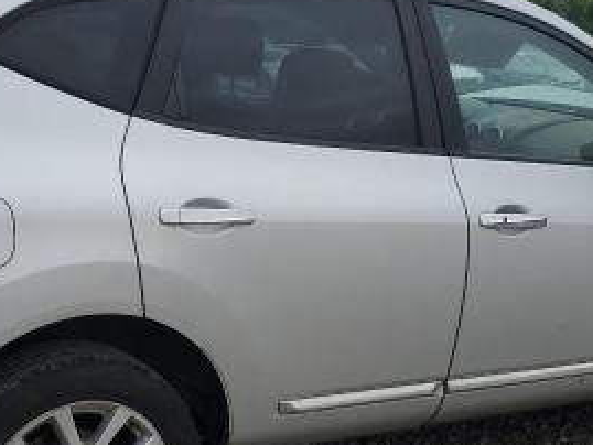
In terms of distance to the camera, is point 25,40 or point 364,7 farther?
point 364,7

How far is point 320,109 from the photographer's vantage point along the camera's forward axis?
10.4 ft

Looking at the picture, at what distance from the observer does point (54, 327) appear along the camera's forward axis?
2.71 metres

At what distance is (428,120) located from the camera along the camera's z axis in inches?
132

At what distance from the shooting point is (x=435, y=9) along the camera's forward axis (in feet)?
11.4

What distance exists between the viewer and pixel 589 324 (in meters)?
3.65

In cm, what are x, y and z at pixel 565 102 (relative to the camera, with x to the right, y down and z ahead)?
(86, -38, 375)

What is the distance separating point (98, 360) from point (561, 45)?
6.25ft

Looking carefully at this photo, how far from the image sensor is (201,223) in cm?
282

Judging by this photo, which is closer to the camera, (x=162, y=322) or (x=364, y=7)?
(x=162, y=322)

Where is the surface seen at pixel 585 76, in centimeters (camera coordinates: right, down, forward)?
(93, -47, 379)

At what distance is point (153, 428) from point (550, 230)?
139 centimetres

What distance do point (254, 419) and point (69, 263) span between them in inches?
29.5

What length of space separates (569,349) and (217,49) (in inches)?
59.2

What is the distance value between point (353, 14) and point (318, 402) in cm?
112

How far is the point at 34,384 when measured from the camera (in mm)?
2612

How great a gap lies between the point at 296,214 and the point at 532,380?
1092 mm

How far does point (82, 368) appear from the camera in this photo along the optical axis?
8.80 feet

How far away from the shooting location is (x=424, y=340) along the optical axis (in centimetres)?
329

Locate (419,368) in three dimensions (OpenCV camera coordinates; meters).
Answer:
(0.36, 0.43, 3.33)

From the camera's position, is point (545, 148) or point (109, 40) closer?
point (109, 40)
